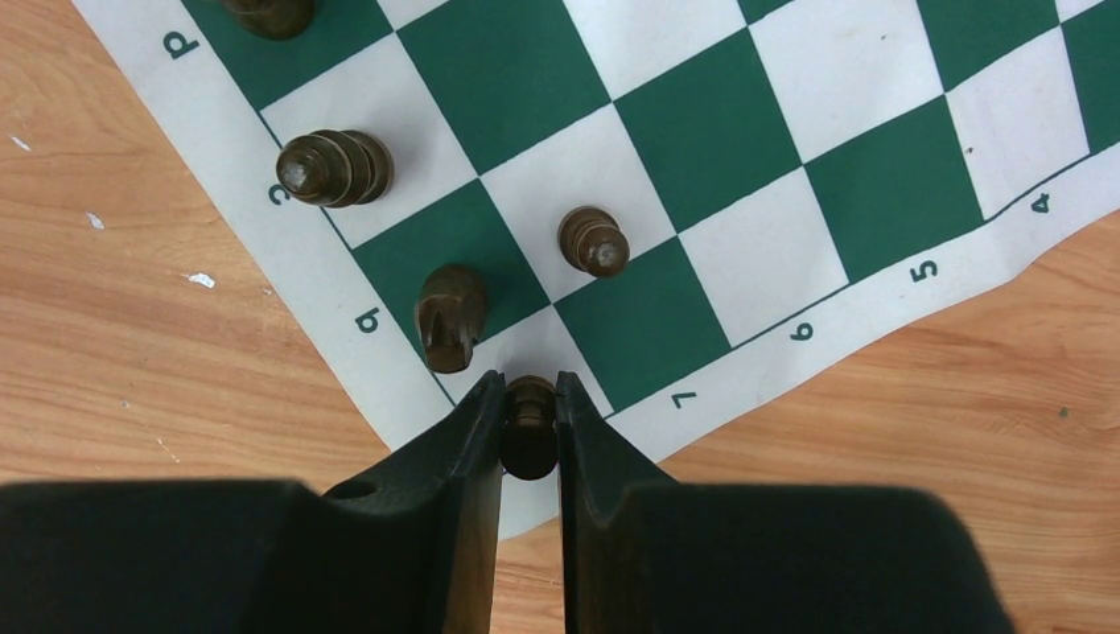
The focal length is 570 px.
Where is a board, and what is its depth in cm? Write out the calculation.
Location: (838, 152)
Endpoints: (234, 229), (1075, 229)
Apparent span = 1075 - 234 = 841 px
Real span ≈ 22.7 cm
Distance from the camera = focal length · real span / apparent span = 570 · 22.7 / 841 = 15.4 cm
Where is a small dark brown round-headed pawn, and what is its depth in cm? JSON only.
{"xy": [526, 452], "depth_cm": 12.3}
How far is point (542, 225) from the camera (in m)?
0.14
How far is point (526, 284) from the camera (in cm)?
14.8
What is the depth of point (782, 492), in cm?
3.3
